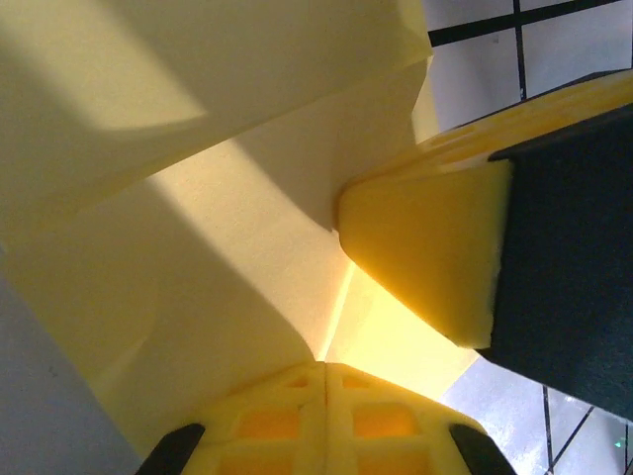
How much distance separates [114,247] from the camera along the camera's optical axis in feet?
0.212

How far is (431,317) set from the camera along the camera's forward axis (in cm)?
7.2

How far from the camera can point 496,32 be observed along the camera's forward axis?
11.7cm

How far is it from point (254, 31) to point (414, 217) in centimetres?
4.6

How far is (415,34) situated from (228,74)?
53 mm

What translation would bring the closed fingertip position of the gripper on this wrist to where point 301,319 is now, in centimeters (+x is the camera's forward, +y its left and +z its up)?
(-0.4, 0.4, 1.6)

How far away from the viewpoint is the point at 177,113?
0.221 feet

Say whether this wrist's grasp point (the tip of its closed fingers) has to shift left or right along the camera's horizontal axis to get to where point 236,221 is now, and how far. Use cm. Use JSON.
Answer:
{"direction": "left", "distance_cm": 1.7}

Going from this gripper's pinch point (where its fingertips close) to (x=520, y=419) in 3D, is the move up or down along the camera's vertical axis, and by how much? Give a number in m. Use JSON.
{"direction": "down", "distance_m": 0.042}

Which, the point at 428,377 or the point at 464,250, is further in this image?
the point at 428,377

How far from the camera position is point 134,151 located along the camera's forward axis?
0.064m

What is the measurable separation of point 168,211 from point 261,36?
0.038m

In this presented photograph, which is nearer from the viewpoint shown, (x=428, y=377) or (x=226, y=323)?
(x=226, y=323)

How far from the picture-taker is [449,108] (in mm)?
109

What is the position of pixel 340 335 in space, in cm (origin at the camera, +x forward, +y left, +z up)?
(9.7, -0.6, -2.4)

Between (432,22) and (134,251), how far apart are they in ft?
0.300

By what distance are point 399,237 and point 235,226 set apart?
3.2cm

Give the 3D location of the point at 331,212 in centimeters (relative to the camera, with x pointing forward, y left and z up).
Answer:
(9.0, -0.4, 0.6)

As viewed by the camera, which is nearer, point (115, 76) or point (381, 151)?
point (115, 76)

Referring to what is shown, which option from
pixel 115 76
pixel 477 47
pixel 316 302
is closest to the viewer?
pixel 115 76

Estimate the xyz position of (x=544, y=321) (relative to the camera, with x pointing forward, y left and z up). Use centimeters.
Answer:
(6.2, -3.7, -1.3)

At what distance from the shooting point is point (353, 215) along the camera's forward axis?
85 millimetres

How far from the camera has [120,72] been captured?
6.1 cm

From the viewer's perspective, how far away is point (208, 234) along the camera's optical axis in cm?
7.4

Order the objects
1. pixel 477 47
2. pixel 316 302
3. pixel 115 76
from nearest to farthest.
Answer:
pixel 115 76, pixel 316 302, pixel 477 47

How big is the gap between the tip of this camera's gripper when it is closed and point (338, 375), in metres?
0.013

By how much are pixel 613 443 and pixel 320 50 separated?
0.301 m
